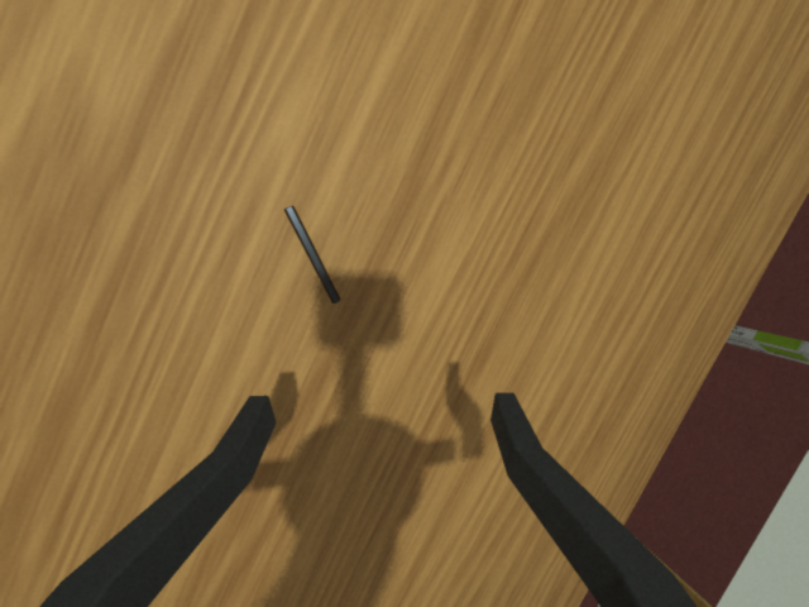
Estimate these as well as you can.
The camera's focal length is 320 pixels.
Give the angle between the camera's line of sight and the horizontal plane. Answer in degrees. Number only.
67
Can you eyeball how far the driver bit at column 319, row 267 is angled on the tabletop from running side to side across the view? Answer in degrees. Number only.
67
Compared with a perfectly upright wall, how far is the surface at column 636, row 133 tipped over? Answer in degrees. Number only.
90
